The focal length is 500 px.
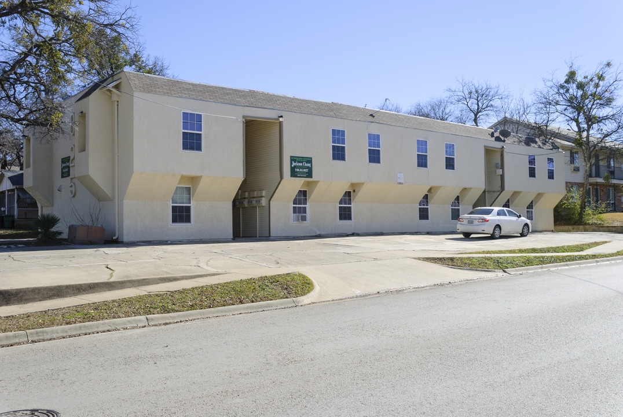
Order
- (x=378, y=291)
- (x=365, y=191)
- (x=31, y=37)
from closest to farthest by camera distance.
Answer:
(x=378, y=291)
(x=31, y=37)
(x=365, y=191)

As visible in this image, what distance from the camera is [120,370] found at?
5754 millimetres

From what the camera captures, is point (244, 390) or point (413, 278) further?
point (413, 278)

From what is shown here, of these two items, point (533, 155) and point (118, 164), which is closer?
point (118, 164)

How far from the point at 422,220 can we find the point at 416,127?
18.5 feet

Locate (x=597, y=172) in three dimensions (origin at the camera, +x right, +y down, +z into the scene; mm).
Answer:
(29207, -3691, 51438)

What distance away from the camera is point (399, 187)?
93.0 ft

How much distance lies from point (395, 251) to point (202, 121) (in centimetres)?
972

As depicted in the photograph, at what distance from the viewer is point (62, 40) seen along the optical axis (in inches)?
717

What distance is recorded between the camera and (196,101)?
21172 mm

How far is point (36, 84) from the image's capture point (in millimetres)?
20406

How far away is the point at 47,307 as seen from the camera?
364 inches

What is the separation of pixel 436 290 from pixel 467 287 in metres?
0.88

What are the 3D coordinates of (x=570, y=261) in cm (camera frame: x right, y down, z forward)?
(885, 181, 1722)

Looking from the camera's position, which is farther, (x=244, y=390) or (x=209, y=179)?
(x=209, y=179)

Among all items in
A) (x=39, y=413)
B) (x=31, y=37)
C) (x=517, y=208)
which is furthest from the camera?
(x=517, y=208)

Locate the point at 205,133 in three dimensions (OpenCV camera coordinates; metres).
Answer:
(-4.49, -3.17, 21.33)

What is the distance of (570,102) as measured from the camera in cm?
4012

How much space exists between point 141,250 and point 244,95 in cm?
961

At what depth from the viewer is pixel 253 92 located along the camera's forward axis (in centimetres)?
2402

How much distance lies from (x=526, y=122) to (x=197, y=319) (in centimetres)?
4616

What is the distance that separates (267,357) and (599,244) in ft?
75.0

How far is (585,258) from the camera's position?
1803 centimetres
